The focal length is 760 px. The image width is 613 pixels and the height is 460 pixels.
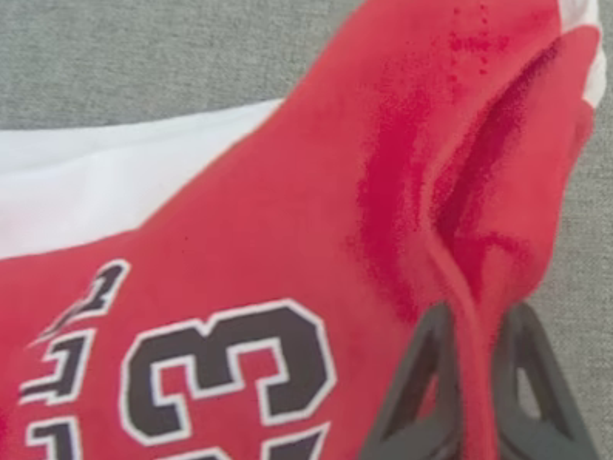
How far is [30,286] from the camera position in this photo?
0.573 feet

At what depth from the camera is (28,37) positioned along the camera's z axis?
22.6 centimetres

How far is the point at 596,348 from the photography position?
0.541 ft

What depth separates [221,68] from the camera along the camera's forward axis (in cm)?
21.5

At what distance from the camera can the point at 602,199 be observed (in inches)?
7.23

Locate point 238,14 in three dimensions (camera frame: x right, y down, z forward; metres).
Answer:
(-0.017, -0.059, 0.225)

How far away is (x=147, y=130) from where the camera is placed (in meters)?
0.203

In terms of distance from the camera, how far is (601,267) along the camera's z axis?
0.572 ft

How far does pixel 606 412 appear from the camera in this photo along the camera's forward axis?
0.157 metres

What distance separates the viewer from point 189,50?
219 mm
